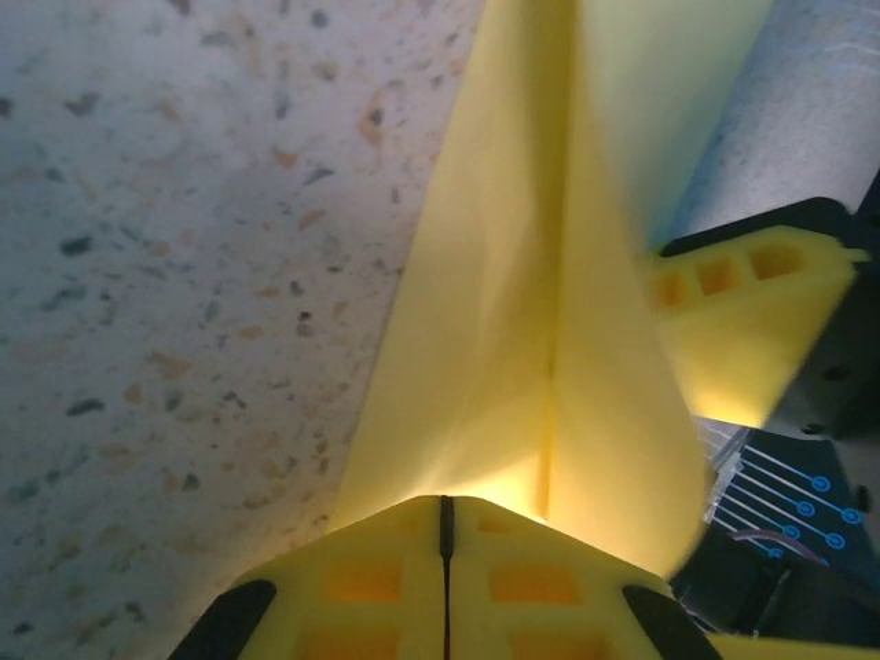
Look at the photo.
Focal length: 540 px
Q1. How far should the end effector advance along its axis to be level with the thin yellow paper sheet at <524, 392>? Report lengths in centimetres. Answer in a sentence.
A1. The approach depth from the fingertips to the thin yellow paper sheet at <524, 392> is about 3.3 centimetres.

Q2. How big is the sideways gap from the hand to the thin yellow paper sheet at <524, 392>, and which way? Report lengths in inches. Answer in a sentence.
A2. The arm's lateral step to align the jaws with the thin yellow paper sheet at <524, 392> is 0.7 inches right.

